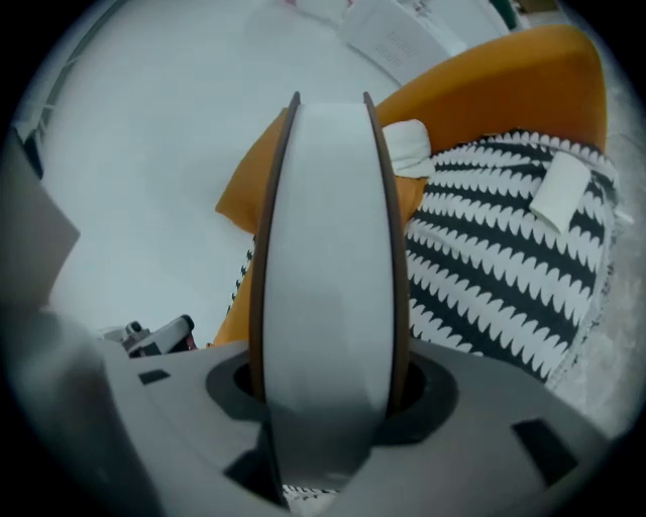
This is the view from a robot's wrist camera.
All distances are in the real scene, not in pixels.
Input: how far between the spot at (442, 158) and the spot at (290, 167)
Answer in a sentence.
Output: It's about 39 centimetres.
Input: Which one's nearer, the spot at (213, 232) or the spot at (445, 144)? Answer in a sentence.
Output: The spot at (445, 144) is closer.
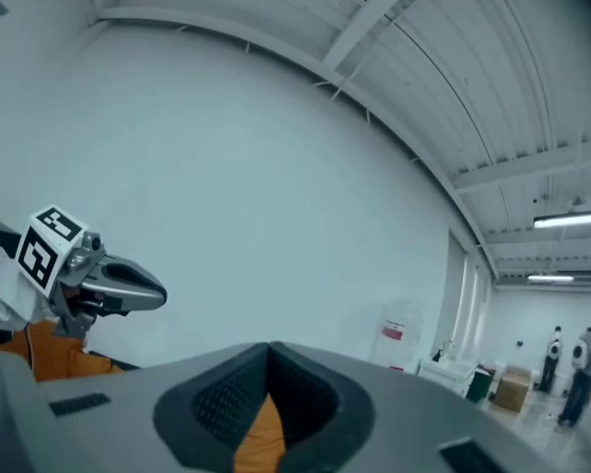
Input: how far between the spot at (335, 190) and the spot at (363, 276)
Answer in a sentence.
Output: It's about 58 centimetres.
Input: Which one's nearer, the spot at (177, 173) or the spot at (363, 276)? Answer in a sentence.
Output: The spot at (177, 173) is closer.
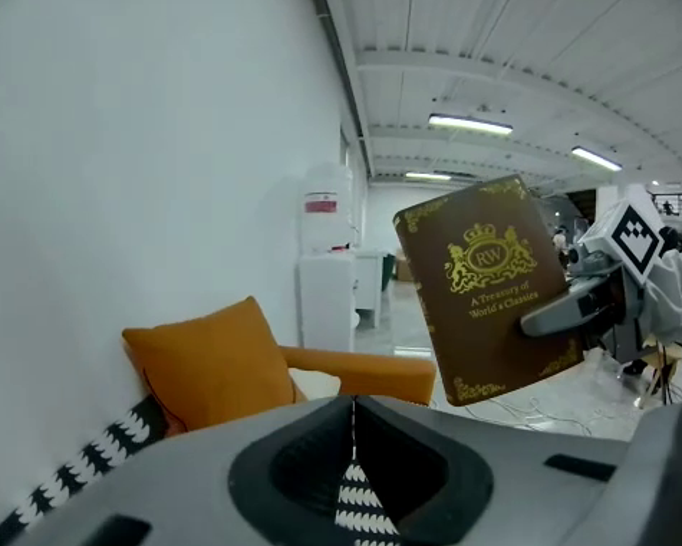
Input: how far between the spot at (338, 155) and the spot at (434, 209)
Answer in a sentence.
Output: It's about 226 centimetres.
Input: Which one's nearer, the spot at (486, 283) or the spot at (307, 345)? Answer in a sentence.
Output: The spot at (486, 283) is closer.
